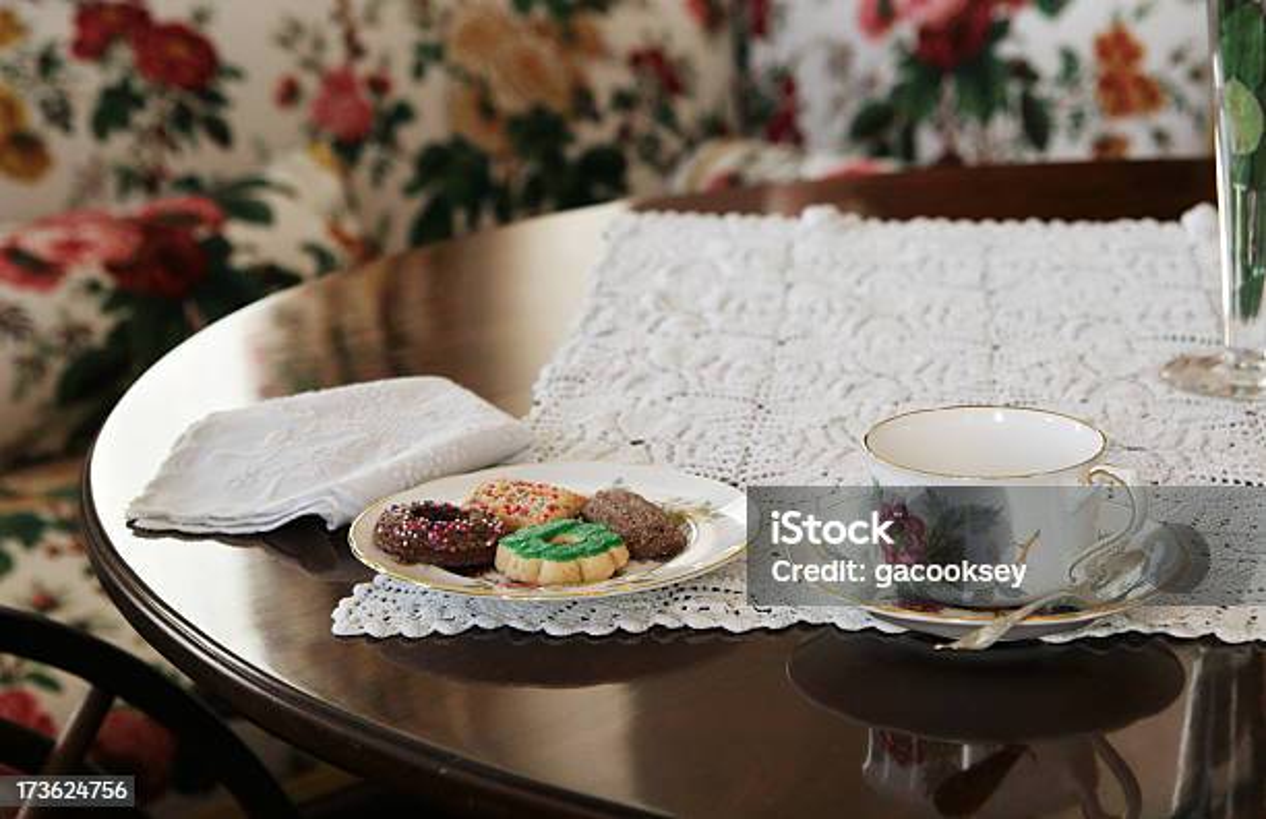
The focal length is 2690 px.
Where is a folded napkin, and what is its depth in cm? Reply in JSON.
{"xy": [323, 456], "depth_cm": 115.5}
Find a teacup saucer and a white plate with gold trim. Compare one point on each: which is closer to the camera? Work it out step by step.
Teacup saucer: at (1049, 623), depth ~ 97.2 cm
White plate with gold trim: at (584, 478), depth ~ 112.3 cm
Depths: 97.2 < 112.3
Closer: teacup saucer
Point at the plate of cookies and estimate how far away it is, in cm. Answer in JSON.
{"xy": [555, 532], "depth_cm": 104.6}
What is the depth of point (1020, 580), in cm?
98.3
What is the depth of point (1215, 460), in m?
1.160
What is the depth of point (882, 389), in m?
1.278
